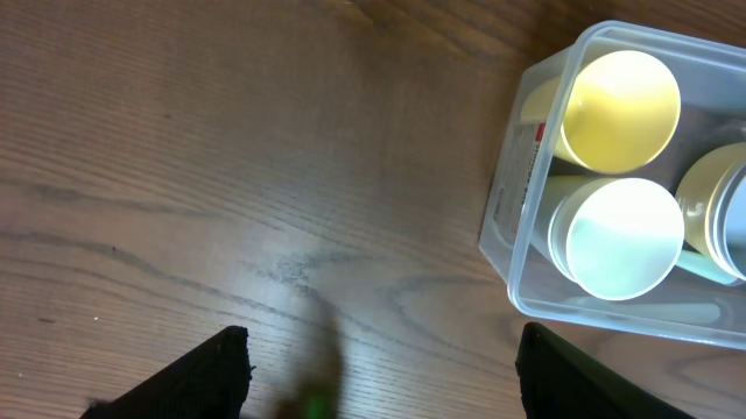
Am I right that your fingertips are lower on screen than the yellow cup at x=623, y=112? yep
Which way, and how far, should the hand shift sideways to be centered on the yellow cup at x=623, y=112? right: 17.8 centimetres
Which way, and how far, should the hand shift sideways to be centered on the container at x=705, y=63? right: 20.6 centimetres
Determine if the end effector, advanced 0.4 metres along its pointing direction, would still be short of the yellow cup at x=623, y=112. nope
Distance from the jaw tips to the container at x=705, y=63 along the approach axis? 18.0 centimetres
